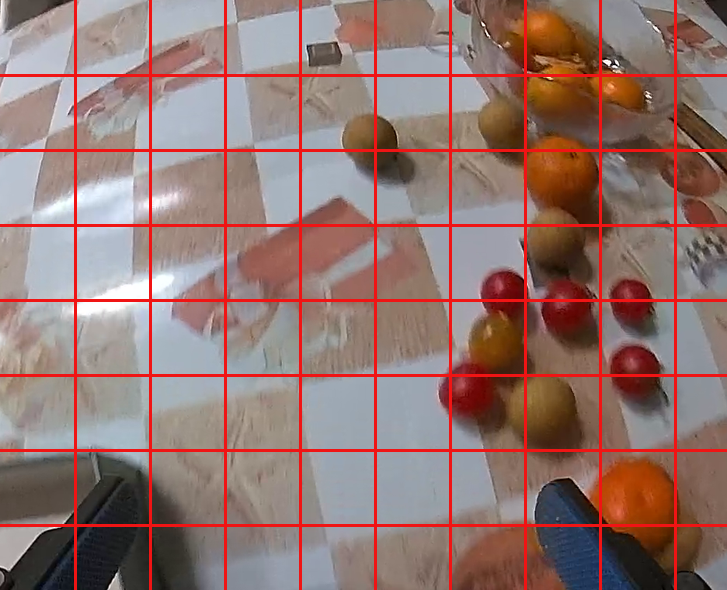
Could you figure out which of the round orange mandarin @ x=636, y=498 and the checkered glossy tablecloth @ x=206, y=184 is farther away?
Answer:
The checkered glossy tablecloth
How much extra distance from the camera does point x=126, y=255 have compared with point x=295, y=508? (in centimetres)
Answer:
4.3 cm
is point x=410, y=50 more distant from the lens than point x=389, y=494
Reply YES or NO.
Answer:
YES
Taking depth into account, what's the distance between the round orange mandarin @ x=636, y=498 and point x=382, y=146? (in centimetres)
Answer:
18.0 cm
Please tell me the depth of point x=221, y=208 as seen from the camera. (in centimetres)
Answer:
21.9 cm
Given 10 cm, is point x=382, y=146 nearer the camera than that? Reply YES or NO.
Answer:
NO
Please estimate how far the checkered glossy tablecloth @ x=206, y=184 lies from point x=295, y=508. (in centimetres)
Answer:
15.7 cm
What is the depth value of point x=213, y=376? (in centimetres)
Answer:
18.6 cm
